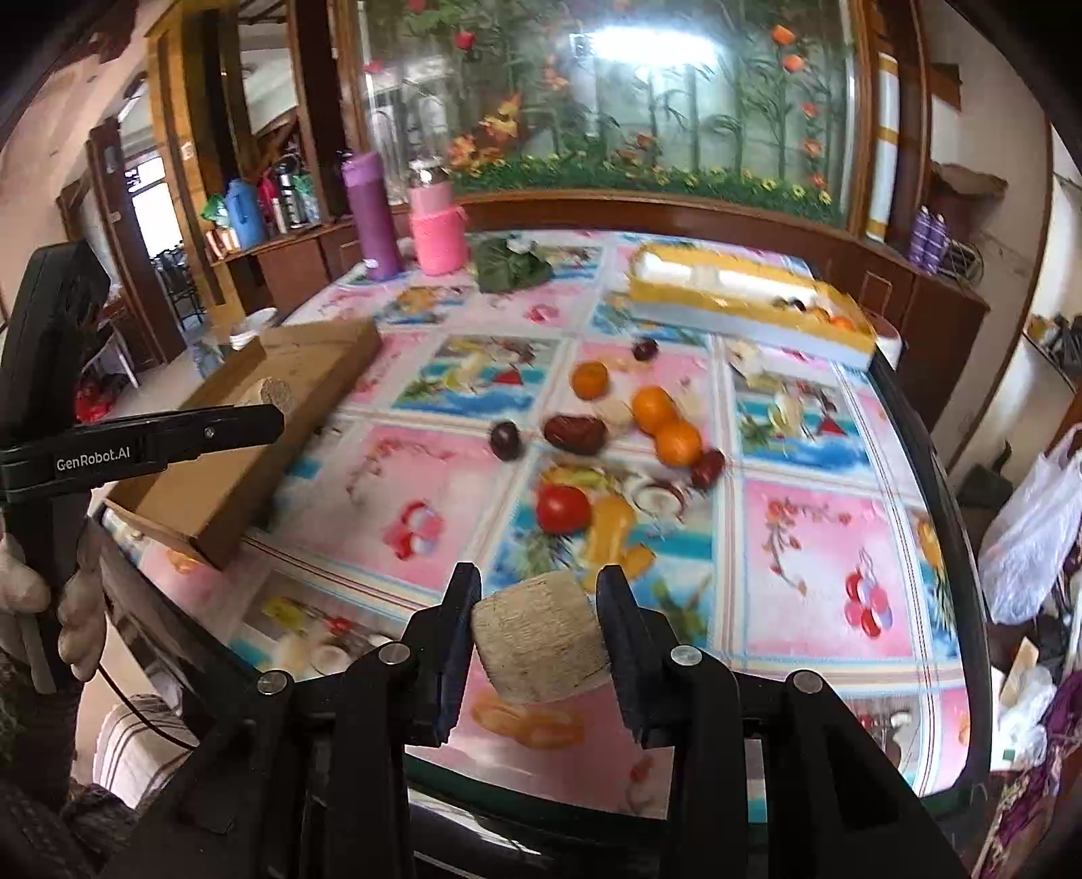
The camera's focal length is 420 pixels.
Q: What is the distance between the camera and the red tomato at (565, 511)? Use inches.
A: Its depth is about 9.1 in.
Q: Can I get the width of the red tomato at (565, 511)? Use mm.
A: 32 mm, roughly.
